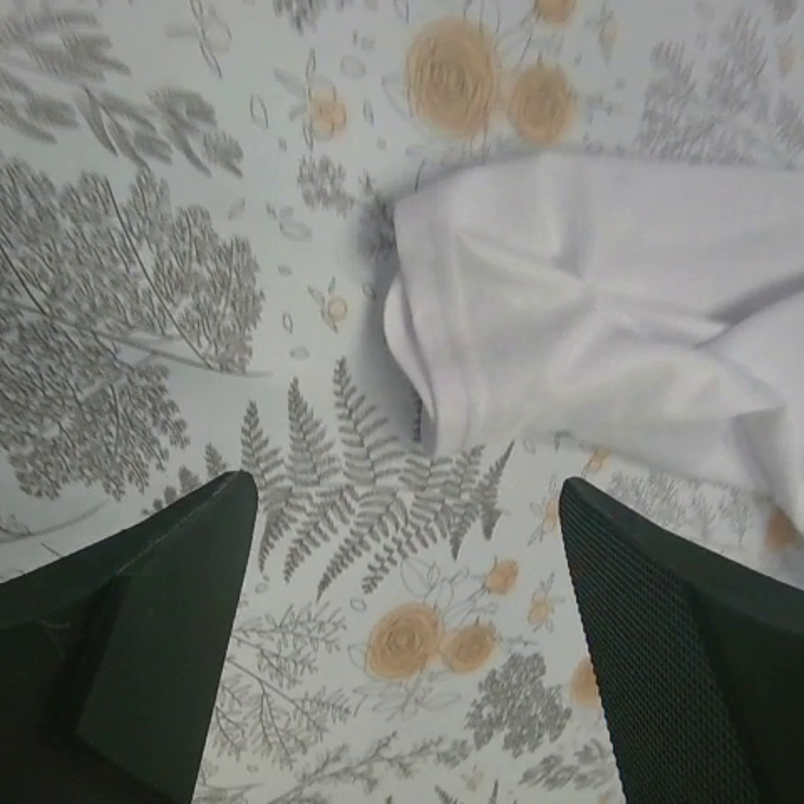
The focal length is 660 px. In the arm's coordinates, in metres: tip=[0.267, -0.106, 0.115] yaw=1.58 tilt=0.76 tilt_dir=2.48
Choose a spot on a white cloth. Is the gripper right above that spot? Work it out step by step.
White cloth: pixel (742, 327)
Spot straight below the gripper: (258, 381)
Offset right in the picture ≈ 0.236 m
Offset up in the picture ≈ 0.003 m
Picture right, in the arm's axes = (cos(yaw), sin(yaw)) = (cos(1.58), sin(1.58)) = (-0.009, 1.000)
Picture up, in the arm's axes = (-sin(yaw), cos(yaw)) = (-1.000, -0.009)
Move = offset right · picture right + offset up · picture up = 0.236 · (-0.009, 1.000) + 0.003 · (-1.000, -0.009) = (-0.005, 0.236) m
Goal = tip + move = (0.267, -0.106) + (-0.005, 0.236) = (0.262, 0.130) m
Distance to move = √((-0.005)² + 0.236²) = 0.236 m
Lined up (within 0.02 m)? 0.236 ≥ 0.02, so no
